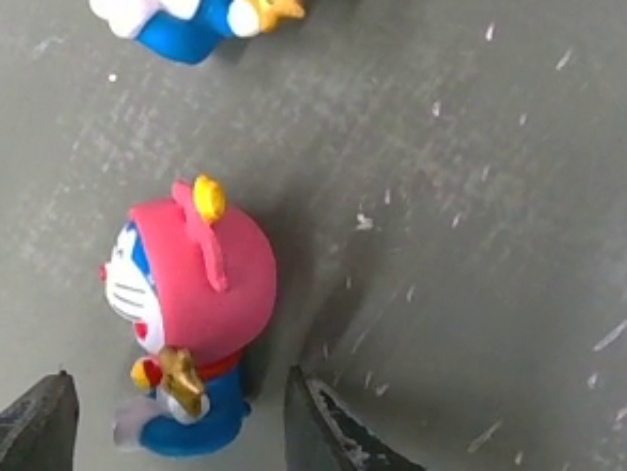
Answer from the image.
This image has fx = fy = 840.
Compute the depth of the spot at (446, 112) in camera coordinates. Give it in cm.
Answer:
Approximately 14.2 cm.
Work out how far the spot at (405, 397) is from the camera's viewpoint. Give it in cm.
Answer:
Approximately 14.7 cm.
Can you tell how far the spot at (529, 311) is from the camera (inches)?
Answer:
Approximately 5.6 in.
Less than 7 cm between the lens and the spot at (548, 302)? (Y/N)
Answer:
N.
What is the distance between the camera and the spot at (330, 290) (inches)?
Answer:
Approximately 5.9 in.
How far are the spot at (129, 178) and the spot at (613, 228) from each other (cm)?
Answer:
Approximately 8.5 cm.
